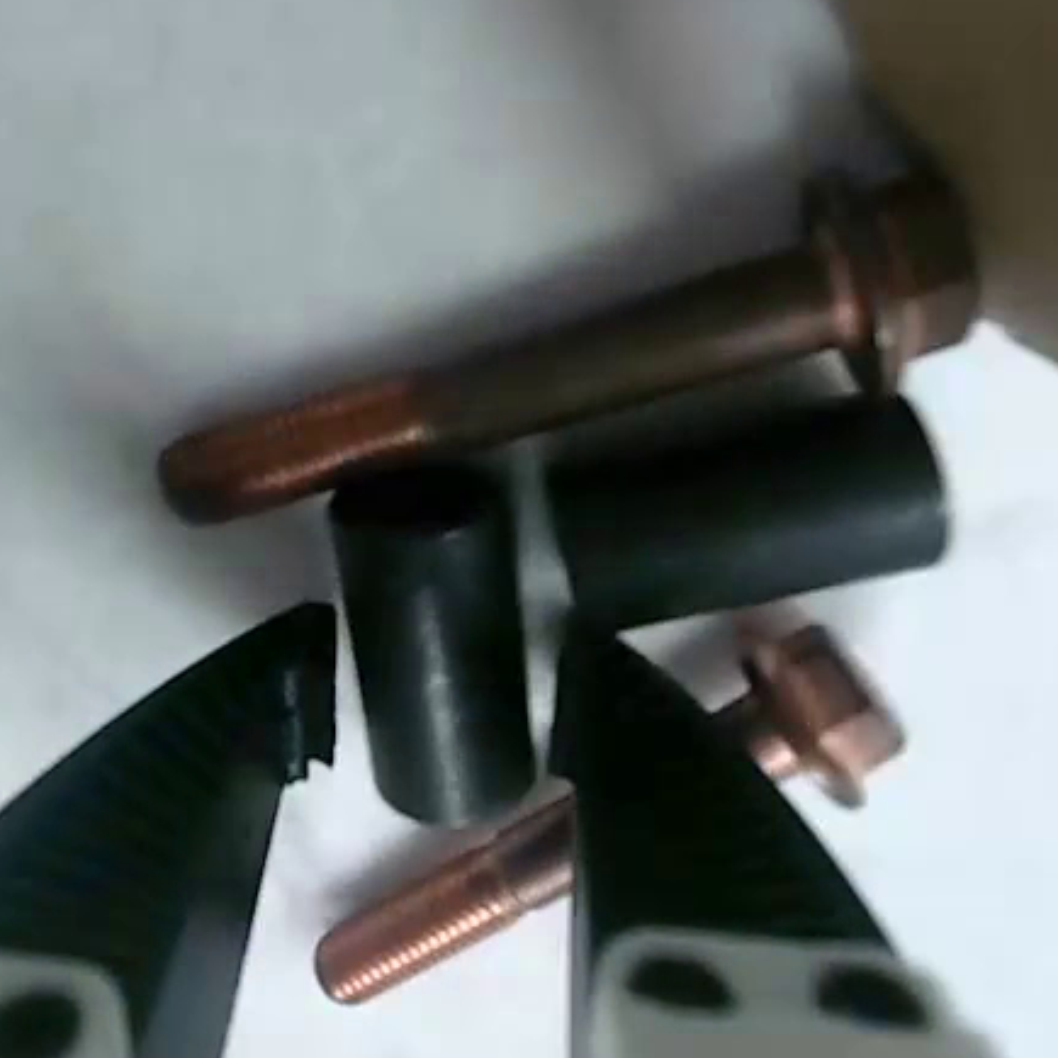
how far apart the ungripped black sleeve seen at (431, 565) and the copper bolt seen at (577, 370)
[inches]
0.9

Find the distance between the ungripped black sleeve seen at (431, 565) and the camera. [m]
0.103

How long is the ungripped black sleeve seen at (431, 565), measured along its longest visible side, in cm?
3.8

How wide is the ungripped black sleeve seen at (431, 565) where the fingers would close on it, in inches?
0.7

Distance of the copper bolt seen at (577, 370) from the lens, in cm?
10.2

